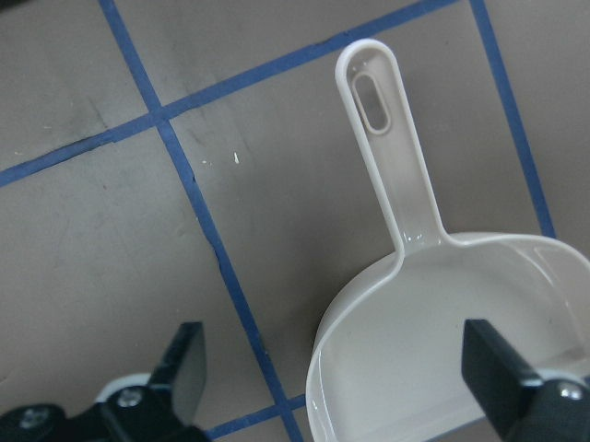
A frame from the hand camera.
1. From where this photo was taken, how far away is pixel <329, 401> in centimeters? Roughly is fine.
33 cm
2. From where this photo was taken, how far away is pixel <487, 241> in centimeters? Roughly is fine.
26 cm
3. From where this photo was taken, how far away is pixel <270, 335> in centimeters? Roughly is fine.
33 cm
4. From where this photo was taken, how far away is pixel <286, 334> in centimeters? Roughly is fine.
33 cm
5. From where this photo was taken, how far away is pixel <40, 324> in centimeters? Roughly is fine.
32 cm
